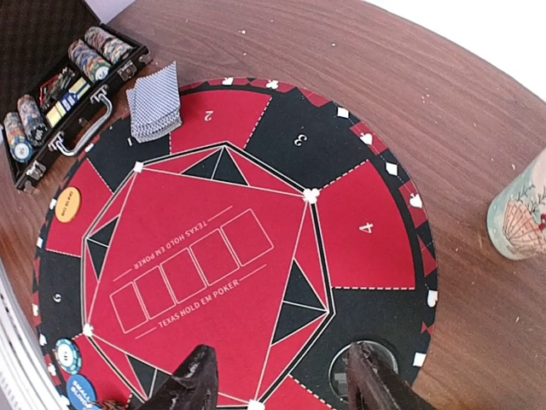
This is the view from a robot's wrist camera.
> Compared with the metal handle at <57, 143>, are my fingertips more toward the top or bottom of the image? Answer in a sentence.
The fingertips are nearer the bottom of the image than the metal handle at <57, 143>.
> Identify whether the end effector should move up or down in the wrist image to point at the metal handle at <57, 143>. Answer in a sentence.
In the wrist camera frame, the gripper points at the metal handle at <57, 143> by going up.
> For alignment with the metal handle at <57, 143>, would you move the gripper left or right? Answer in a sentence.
With the gripper as reference, the metal handle at <57, 143> sits to the left.
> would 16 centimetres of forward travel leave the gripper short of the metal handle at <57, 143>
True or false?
True.
